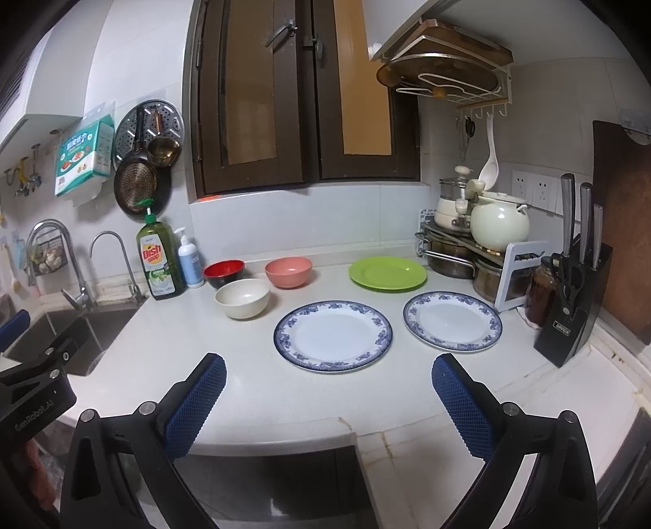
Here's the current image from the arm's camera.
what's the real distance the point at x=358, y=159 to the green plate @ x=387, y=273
about 38.2 cm
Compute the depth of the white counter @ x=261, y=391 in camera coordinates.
about 34.8 cm
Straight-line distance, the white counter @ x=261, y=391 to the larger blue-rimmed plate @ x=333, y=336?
about 17.6 cm
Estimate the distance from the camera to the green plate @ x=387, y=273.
about 71.6 cm
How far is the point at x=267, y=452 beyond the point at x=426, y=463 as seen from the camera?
about 4.5 cm
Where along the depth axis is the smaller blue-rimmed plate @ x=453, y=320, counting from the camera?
about 48.2 cm
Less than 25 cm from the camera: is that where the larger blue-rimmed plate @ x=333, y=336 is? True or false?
false
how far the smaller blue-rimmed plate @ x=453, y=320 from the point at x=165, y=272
about 75.0 cm
